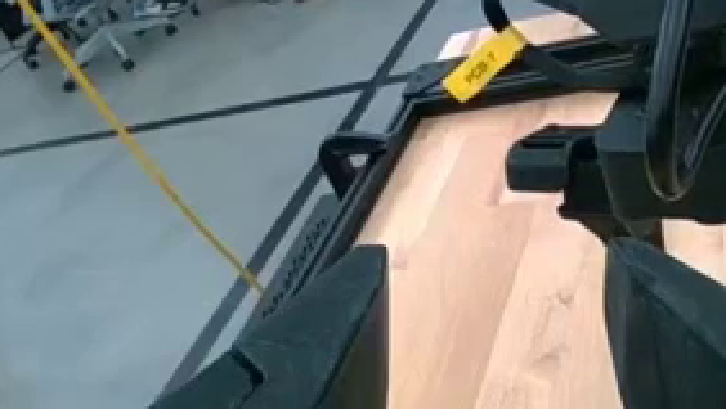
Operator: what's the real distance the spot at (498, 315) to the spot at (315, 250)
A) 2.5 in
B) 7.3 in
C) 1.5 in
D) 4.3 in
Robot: B
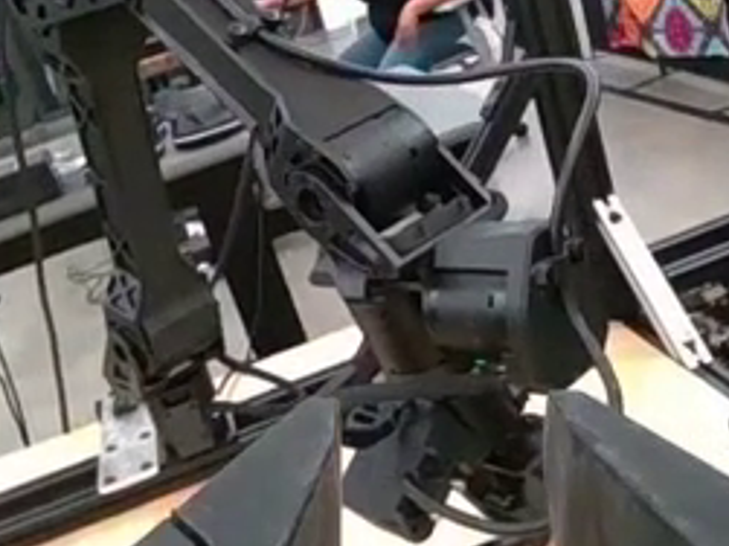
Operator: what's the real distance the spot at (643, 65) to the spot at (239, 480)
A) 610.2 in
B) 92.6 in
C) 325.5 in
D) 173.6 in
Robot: D
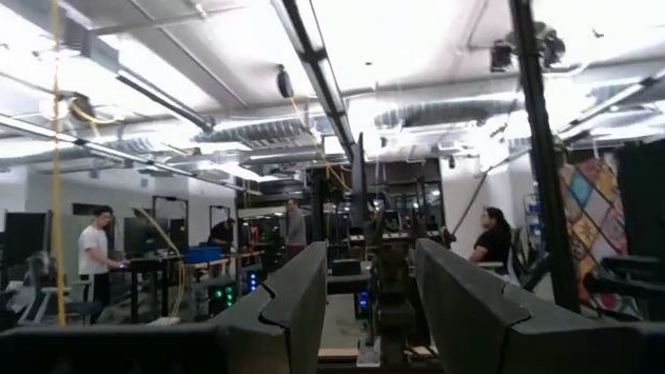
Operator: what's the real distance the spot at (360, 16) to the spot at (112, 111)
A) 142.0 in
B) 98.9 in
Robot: A
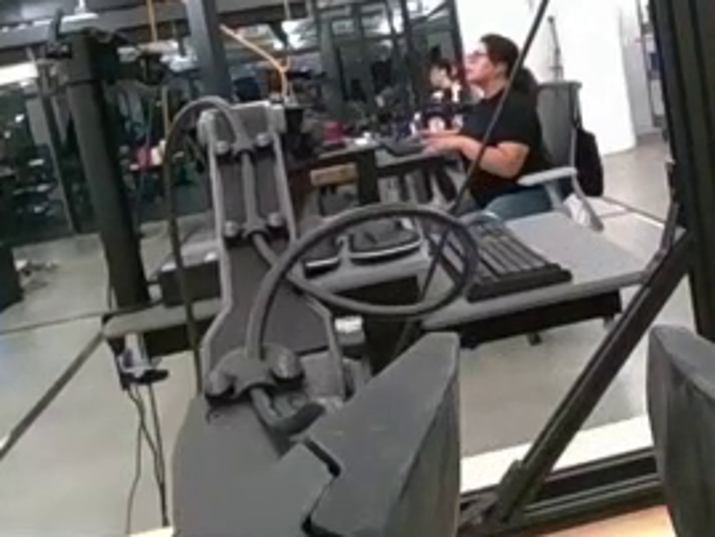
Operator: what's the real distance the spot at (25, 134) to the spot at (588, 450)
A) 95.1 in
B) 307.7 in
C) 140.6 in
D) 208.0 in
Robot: D
